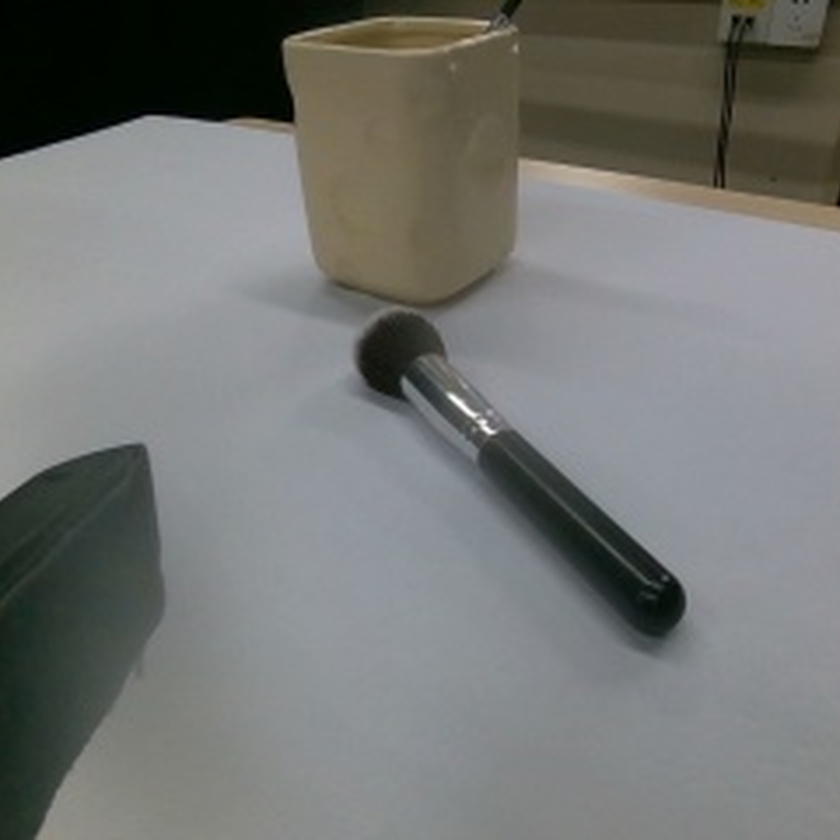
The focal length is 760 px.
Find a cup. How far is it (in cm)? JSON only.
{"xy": [404, 82], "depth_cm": 28.9}
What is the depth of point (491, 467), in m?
0.237
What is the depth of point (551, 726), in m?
0.175
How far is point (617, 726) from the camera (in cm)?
17.5
